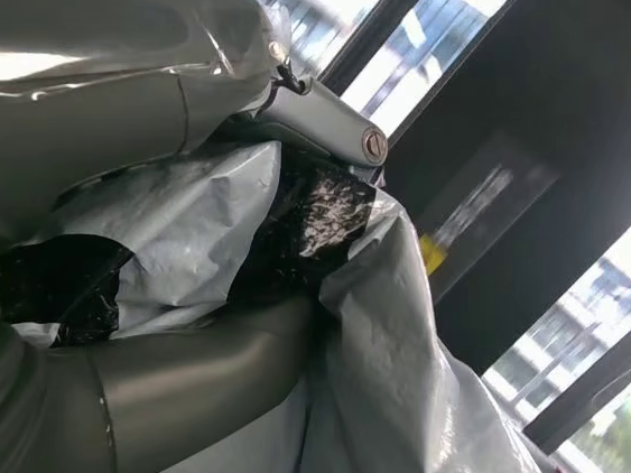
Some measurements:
Give me the direct distance from the surface at (447, 316) to the surface at (494, 207). I need it in millimeters.
Answer: The straight-line distance between the surface at (447, 316) and the surface at (494, 207) is 77 mm.
What depth does the camera see the surface at (512, 63) at (millimeters)?
Answer: By my estimate, the surface at (512, 63) is 310 mm from the camera.
Along the viewing direction, how far away is the surface at (564, 10) (millimeters)?
Answer: Looking through the camera, the surface at (564, 10) is about 300 mm away.
need distance the surface at (445, 296) to the surface at (512, 63)
I need it in millimeters.
Answer: The segment joining the surface at (445, 296) and the surface at (512, 63) has a length of 160 mm.
How far off is the surface at (581, 182) from whoever took this picture (millimeters)?
Answer: The surface at (581, 182) sits 286 mm from the camera.
Depth reading at the surface at (494, 207) (millimeters)?
Answer: The depth at the surface at (494, 207) is 305 mm.
